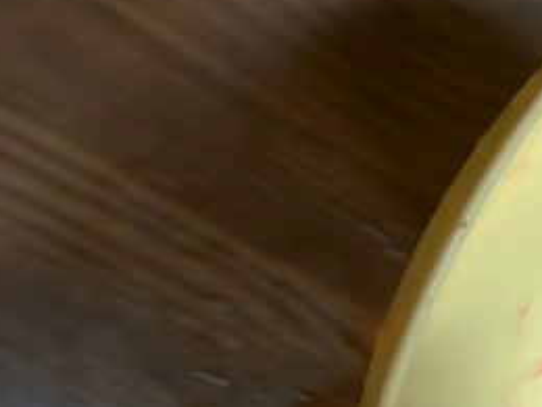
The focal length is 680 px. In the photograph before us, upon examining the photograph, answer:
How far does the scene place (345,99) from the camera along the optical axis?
8.39 inches

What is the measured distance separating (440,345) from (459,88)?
14.1 cm

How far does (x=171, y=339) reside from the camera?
215 millimetres

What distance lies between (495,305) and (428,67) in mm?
136

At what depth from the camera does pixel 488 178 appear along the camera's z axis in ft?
0.269

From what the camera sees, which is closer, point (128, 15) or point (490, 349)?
point (490, 349)

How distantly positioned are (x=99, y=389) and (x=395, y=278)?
9.9cm

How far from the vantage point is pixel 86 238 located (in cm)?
21.1

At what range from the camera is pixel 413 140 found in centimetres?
21.5

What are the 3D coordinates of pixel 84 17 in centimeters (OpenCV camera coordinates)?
(-5.3, -5.3, 20.7)

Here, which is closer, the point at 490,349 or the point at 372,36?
the point at 490,349

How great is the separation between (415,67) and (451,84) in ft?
0.042

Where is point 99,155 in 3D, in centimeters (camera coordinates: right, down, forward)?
(-5.0, -1.4, 21.0)

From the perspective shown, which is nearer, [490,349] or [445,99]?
[490,349]

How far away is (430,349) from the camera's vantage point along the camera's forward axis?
0.298 feet

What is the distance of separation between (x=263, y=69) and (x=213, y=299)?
0.072 m

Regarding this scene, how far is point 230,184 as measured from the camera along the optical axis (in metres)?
0.213

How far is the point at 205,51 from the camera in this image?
21.0 cm

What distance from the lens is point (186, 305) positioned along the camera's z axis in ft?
0.703

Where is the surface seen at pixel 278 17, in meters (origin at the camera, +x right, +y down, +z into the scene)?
(0.003, -0.056, 0.210)

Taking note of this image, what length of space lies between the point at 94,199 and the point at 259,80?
0.061 m
